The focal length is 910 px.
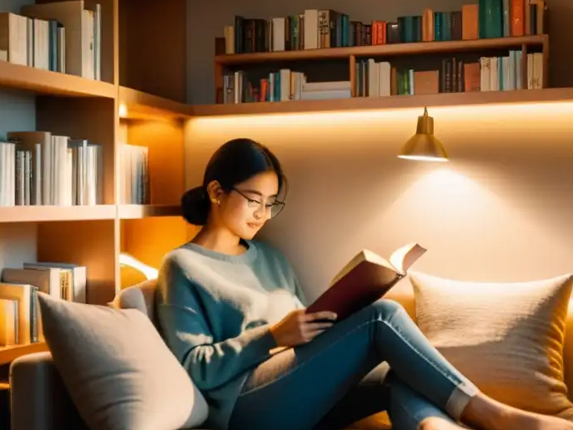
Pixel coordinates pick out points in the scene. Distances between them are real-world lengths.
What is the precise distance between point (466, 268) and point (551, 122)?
702 mm

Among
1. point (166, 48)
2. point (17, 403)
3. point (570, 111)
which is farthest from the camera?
point (166, 48)

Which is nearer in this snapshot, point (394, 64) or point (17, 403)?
point (17, 403)

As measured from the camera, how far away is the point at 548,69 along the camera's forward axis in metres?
3.63

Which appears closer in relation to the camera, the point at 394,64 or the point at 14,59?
the point at 14,59

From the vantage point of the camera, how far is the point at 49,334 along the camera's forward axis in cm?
282

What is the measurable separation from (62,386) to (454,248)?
174 centimetres

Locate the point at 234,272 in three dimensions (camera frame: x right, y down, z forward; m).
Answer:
(-0.20, 0.22, 3.47)

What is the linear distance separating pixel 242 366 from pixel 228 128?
4.88 ft

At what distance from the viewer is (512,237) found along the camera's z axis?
377 cm

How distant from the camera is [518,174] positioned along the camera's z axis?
3.77 m

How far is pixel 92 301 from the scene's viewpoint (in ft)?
12.3

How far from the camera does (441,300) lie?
11.1ft

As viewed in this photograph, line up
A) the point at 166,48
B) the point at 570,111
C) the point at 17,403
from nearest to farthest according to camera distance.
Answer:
the point at 17,403
the point at 570,111
the point at 166,48

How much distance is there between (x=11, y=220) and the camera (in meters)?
3.22

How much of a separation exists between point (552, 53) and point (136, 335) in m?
2.06

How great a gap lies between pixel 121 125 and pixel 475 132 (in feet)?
5.43

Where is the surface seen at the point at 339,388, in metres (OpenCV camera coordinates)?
(0.18, 0.58, 3.02)

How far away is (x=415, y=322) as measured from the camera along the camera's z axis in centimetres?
355

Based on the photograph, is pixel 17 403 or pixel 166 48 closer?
pixel 17 403

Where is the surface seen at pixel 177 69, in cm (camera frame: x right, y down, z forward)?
(-52, -70, 436)

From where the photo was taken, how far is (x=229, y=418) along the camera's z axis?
303 cm

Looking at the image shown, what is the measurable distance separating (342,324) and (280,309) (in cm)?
48
